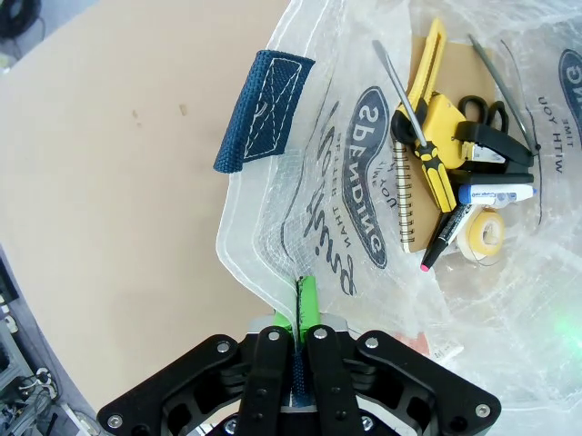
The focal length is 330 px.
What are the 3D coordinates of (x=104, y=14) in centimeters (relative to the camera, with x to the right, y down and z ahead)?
(-22.9, -25.6, 30.0)

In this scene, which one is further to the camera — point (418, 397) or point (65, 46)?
point (65, 46)

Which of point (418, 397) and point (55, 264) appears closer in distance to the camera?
point (418, 397)

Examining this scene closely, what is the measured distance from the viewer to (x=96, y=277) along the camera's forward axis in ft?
1.22

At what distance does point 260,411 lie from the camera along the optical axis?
0.07 metres

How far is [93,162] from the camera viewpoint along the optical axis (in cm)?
34.0

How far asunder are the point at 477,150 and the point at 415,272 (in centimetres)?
11.8

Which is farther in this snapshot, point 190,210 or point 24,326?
point 24,326

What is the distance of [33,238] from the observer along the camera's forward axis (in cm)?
36.3

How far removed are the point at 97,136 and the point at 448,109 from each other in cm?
37.1

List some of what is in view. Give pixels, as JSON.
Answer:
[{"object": "loose navy strap", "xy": [263, 108]}]

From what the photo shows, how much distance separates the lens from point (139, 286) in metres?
0.37

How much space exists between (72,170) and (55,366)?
168.6cm

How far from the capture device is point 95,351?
397mm

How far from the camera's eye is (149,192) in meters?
0.35

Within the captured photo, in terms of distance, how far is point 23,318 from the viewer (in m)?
1.31

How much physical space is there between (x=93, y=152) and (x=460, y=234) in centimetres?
41.2

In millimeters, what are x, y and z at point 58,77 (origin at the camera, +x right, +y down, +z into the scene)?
(-296, -185, 317)
